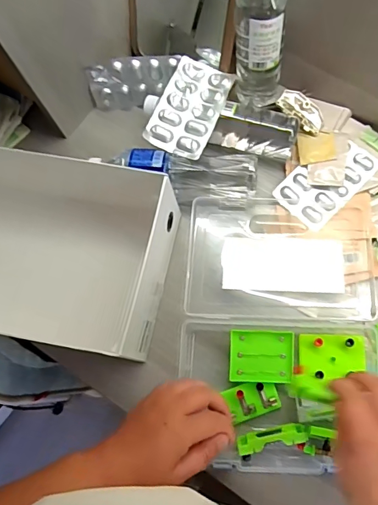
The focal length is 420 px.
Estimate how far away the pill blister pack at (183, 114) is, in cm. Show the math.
Endpoints: (208, 65), (168, 152)
True span ≈ 12.7 cm
Span in pixels = √((208 − 168)² + (152 − 65)²) = 96 px
Depth = focal length × true span / span in pixels = 420 × 12.7 / 96 = 55.6 cm
